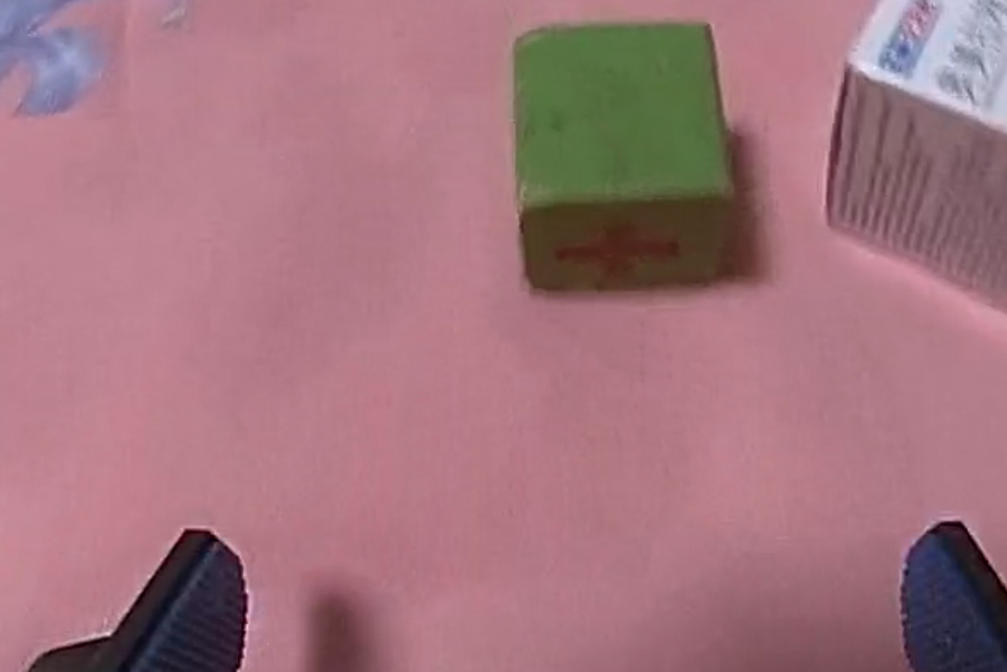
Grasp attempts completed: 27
At what distance from the camera does the green cube @ (x=615, y=158) appear? Don't use digits.
=> Fourteen centimetres
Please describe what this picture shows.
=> The picture shows a block and part of a printed box resting on a cloth surface, with the two dark fingers of a gripper visible at the lower edge.
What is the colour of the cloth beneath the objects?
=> Pink
Not the length, the width: how wide is the green cube @ (x=615, y=158)? Don't use digits.
=> Three centimetres
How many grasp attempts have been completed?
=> A total of 27 grasp attempts have been completed.
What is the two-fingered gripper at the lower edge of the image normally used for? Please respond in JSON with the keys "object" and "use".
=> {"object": "two-fingered gripper", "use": "grasping and holding objects"}
